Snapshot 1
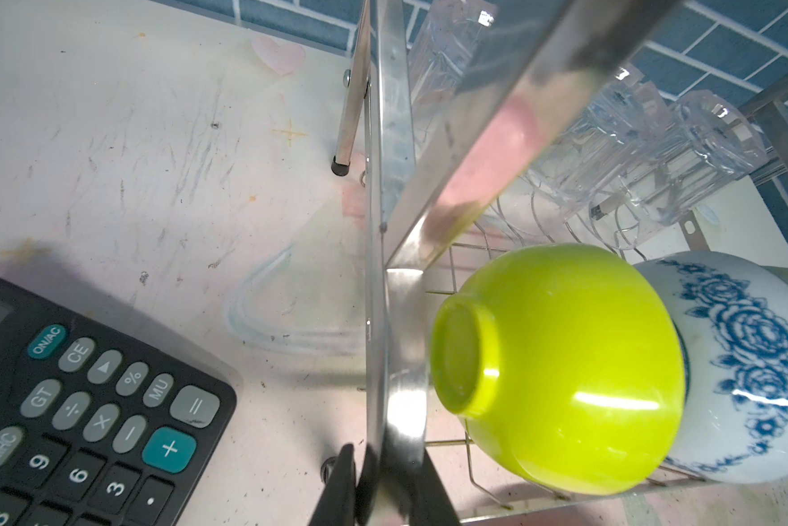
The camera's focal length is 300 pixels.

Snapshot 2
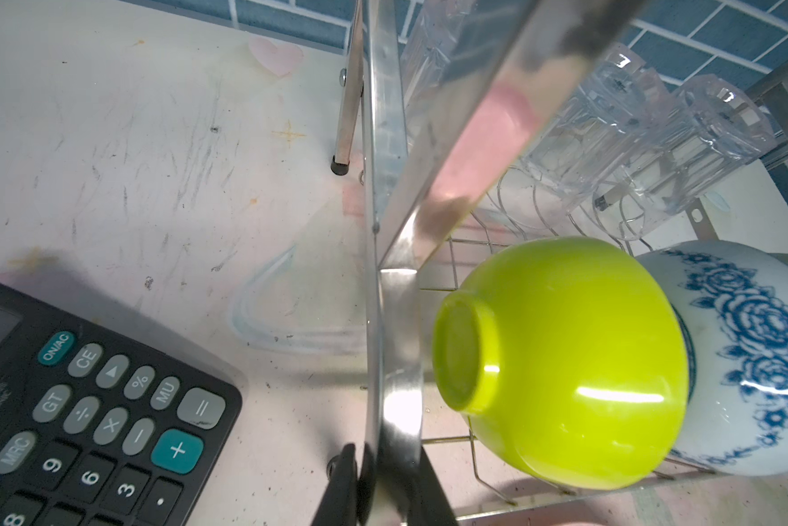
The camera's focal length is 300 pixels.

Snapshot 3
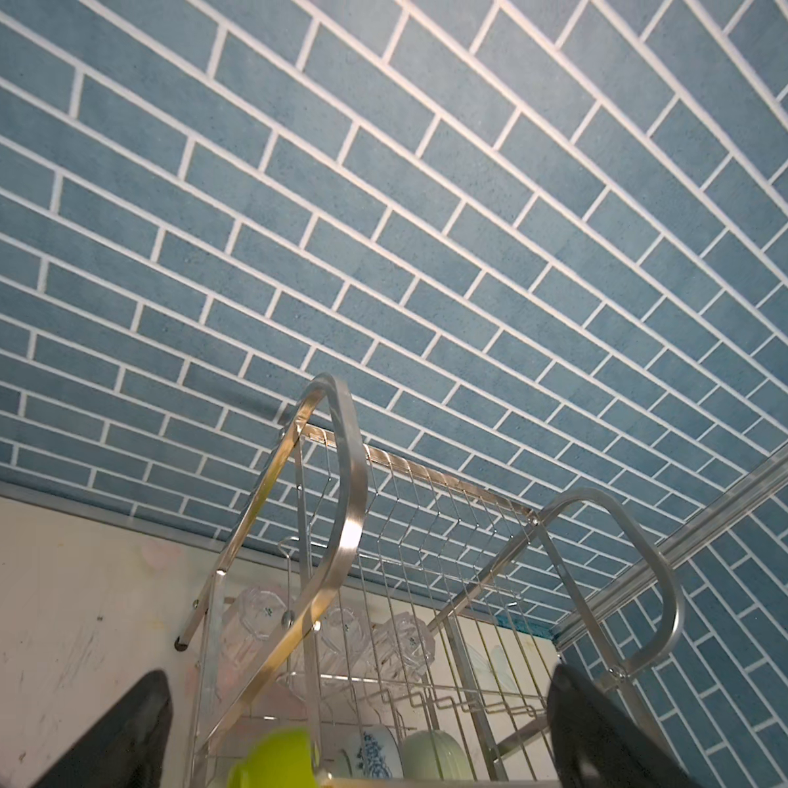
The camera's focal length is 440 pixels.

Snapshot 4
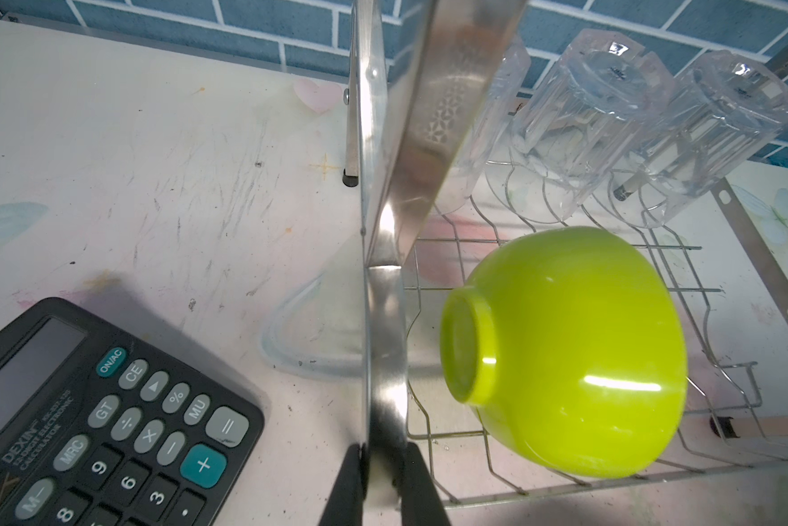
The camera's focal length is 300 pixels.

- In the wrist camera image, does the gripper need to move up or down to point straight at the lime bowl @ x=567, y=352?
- Up
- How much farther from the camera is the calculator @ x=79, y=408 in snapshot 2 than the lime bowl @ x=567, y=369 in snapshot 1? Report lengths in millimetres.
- 51 millimeters
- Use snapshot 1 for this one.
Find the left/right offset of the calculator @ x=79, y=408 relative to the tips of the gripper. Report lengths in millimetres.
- Left 151 millimeters
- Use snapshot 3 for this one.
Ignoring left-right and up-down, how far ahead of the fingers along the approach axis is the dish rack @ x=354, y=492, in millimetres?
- 139 millimeters
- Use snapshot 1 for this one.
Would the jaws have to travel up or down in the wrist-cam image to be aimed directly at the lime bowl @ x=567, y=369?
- Up
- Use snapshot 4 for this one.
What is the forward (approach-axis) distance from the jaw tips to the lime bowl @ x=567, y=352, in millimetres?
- 11 millimeters
